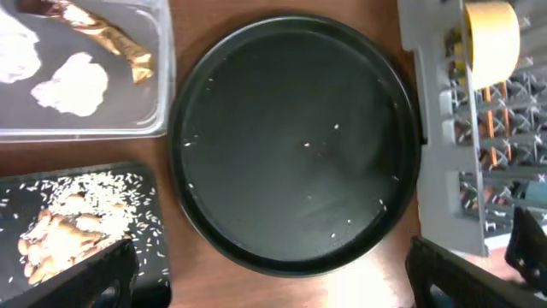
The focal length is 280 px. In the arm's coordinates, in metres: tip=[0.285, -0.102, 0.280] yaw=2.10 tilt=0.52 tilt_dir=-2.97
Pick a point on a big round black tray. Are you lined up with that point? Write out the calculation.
Big round black tray: at (294, 141)
Spot straight below the gripper: (230, 184)
Error right in the picture ≈ 0.090 m
Error up in the picture ≈ 0.062 m
Picture right, in the arm's axes = (cos(yaw), sin(yaw)) = (cos(2.10), sin(2.10)) = (-0.505, 0.863)
Picture up, in the arm's axes = (-sin(yaw), cos(yaw)) = (-0.863, -0.505)
Move = error right · picture right + error up · picture up = 0.090 · (-0.505, 0.863) + 0.062 · (-0.863, -0.505) = (-0.099, 0.046) m
Target = tip + move = (0.285, -0.102) + (-0.099, 0.046) = (0.186, -0.056) m
Distance to move = √((-0.099)² + 0.046²) = 0.109 m
Lined up (within 0.02 m)? 0.109 ≥ 0.02, so no
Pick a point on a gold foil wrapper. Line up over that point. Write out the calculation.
Gold foil wrapper: at (112, 39)
Spot straight below the gripper: (230, 184)
Error right in the picture ≈ -0.143 m
Error up in the picture ≈ 0.175 m
Picture right, in the arm's axes = (cos(yaw), sin(yaw)) = (cos(2.10), sin(2.10)) = (-0.505, 0.863)
Picture up, in the arm's axes = (-sin(yaw), cos(yaw)) = (-0.863, -0.505)
Move = error right · picture right + error up · picture up = -0.143 · (-0.505, 0.863) + 0.175 · (-0.863, -0.505) = (-0.079, -0.212) m
Target = tip + move = (0.285, -0.102) + (-0.079, -0.212) = (0.206, -0.314) m
Distance to move = √((-0.079)² + (-0.212)²) = 0.226 m
Lined up before moving (within 0.02 m)? 0.226 ≥ 0.02, so no
